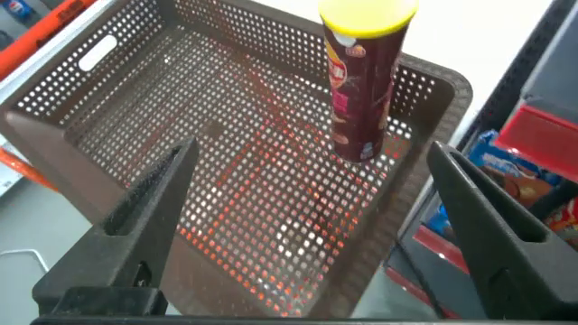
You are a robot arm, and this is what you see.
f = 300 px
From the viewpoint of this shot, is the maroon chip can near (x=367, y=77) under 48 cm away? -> yep
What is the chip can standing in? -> the brown perforated basket
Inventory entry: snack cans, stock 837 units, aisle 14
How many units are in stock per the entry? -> 837 units
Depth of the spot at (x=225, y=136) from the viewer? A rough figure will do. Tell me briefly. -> Roughly 42 cm from the viewpoint.
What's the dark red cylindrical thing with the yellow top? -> It's a snack can with a yellow plastic lid.
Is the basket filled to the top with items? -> no, it's mostly empty
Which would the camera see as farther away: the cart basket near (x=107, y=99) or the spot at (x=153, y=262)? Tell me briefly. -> Looks like the cart basket near (x=107, y=99).
